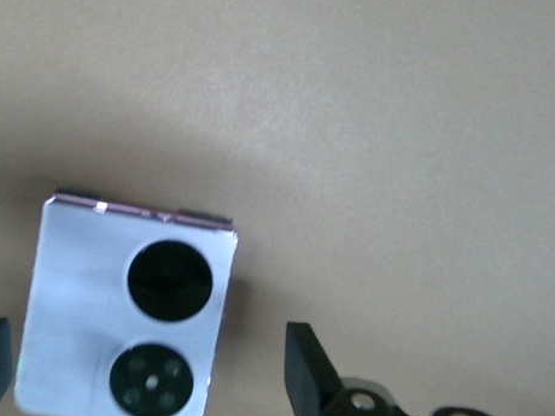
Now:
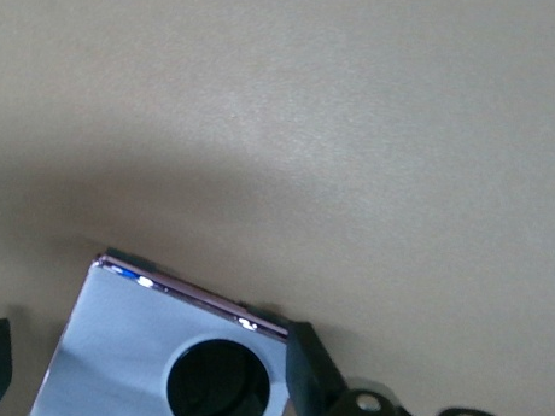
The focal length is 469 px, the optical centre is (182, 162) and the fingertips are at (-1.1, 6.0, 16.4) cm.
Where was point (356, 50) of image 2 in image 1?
[325, 44]
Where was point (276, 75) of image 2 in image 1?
[256, 57]
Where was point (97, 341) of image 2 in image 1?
[63, 263]
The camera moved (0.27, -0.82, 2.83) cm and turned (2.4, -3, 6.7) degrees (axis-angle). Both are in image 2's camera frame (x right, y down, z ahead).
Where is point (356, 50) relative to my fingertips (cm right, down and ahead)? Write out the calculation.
Same point in image 1: (325, 44)
Lens distortion: small
Corrected for the turn = (325, 44) rotated by (-2.4, 3, -6.7) degrees = (337, 46)
Shift in x = 337 - 356 = -19 px
Pixels from centre = 337 - 182 = 155 px
Depth = (focal length · move right - pixels from centre · move ahead) / shift = (469 · 0.27 - 155 · 2.83) / (-19) = (126.63 - 438.65) / (-19) = -312.02 / (-19) = 16.4 cm
Right of the camera = (x - centre x) · depth / focal length = (356 - 182) · 16.4 / 469 = 6.1 cm
Down from the camera = (y - centre y) · depth / focal length = (50 - 162) · 16.4 / 469 = -3.9 cm
From the fingertips = (right, down, depth) - fingertips = (6.1, -3.9, 16.4) - (-1.1, 6.0, 16.4) = (7.2, -9.9, 0.0) cm
Between the fingers? no
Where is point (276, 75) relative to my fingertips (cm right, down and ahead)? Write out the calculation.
Same point in image 1: (256, 57)
Lens distortion: small
Corrected for the turn = (256, 57) rotated by (-2.4, 3, -6.7) degrees = (269, 67)
Shift in y = 67 - 75 = -8 px, too small to triangulate
Depth ≈ 16.0 cm
Right of the camera = (x - centre x) · depth / focal length = (276 - 182) · 16.0 / 469 = 3.2 cm
Down from the camera = (y - centre y) · depth / focal length = (75 - 162) · 16.0 / 469 = -3.0 cm
From the fingertips = (right, down, depth) - fingertips = (3.2, -3.0, 16.0) - (-1.1, 6.0, 16.4) = (4.3, -9.0, -0.4) cm
Between the fingers? no
